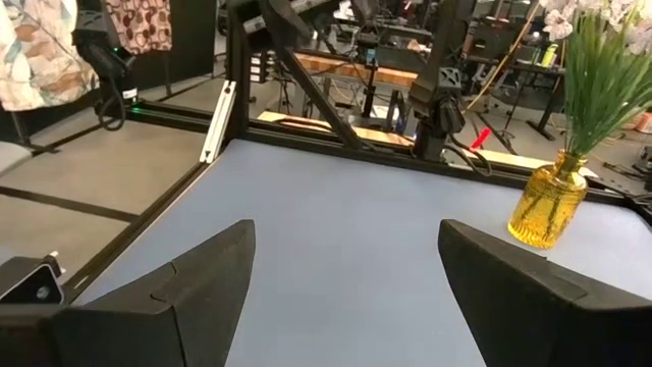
Operator: How close are the fingertips to the vase, distance-wise? I need it in cm.
Robot: 41.2
